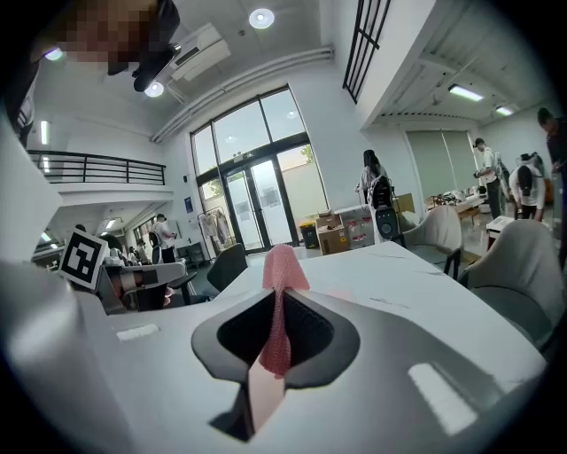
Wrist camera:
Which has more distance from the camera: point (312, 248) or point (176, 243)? The more distant is point (176, 243).
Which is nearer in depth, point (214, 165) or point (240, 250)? Point (240, 250) is nearer.
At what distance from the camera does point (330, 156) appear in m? It's roughly 2.57 m from the lens.
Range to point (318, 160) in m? It's about 2.65 m away.
